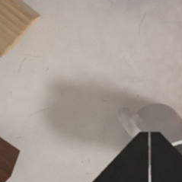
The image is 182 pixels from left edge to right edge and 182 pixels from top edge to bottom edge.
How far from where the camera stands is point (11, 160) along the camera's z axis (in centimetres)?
31.6

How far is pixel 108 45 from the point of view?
30.9 centimetres

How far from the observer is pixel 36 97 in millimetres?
323

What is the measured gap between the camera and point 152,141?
0.12 metres

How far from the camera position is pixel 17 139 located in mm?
337

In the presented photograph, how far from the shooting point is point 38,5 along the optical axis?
0.960 feet

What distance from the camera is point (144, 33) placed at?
1.004 ft

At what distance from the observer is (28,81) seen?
0.32 metres
